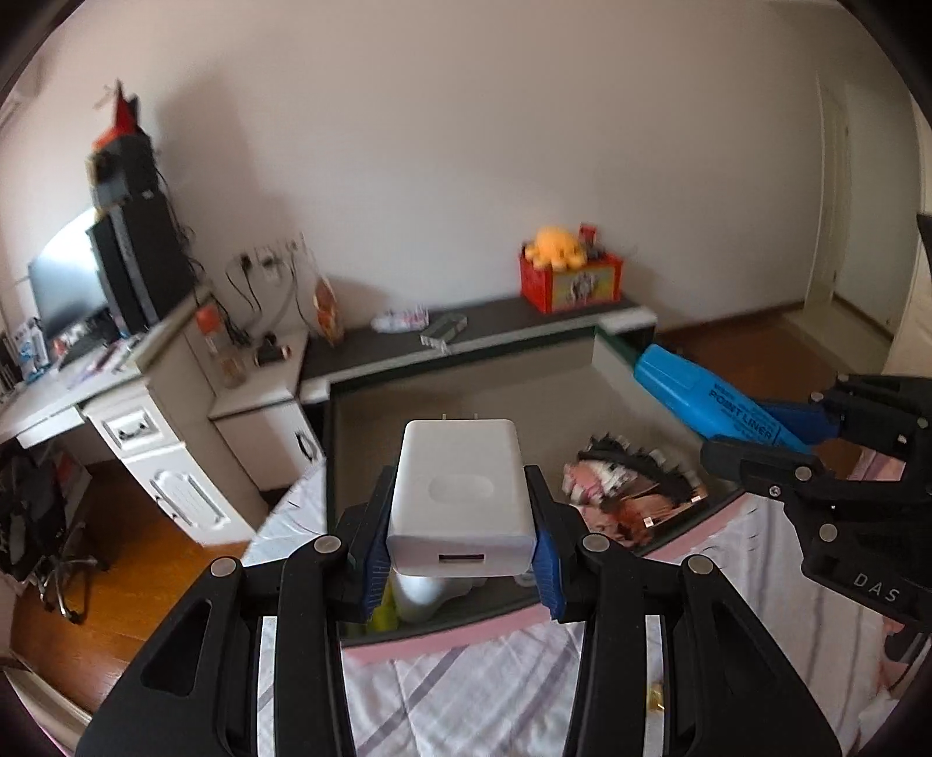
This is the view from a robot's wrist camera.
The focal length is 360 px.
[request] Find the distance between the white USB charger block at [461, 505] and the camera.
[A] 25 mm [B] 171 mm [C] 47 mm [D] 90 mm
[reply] [D]
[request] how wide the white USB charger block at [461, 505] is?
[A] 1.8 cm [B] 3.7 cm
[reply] [B]
